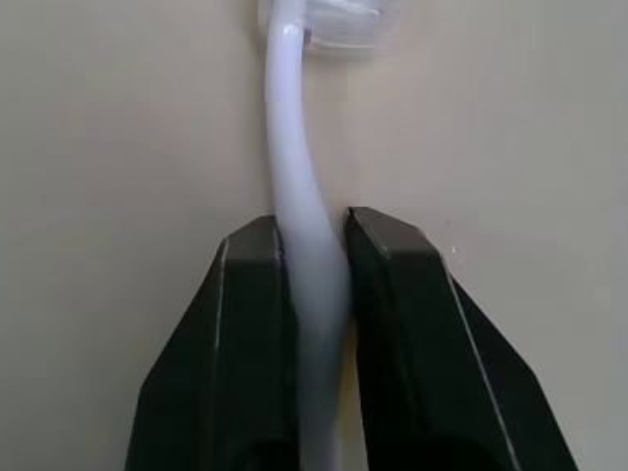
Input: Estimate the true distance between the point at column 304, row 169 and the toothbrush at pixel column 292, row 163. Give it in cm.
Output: 0.2 centimetres
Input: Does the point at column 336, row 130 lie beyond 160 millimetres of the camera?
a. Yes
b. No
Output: b
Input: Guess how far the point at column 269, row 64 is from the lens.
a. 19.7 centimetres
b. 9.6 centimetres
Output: b
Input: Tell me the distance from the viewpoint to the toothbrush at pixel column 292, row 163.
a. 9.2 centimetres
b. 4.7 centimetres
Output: a
